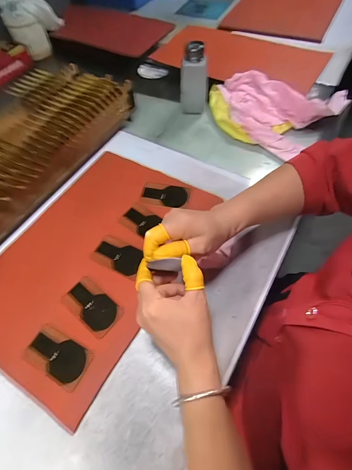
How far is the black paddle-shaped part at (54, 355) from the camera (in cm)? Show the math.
Opposite edges: (34, 337), (82, 373)
Real span ≈ 7.7 cm
Span in the image = √((82 - 34)² + (373 - 337)²) = 60 px
Focal length ≈ 260 px
Distance from the camera = focal length · real span / span in the image = 260 · 7.7 / 60 = 33.4 cm
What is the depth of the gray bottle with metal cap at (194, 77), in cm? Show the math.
Opposite edges: (194, 40), (194, 114)
Real span ≈ 15.0 cm
Span in the image = 114 - 40 = 74 px
Distance from the camera = focal length · real span / span in the image = 260 · 15.0 / 74 = 52.7 cm
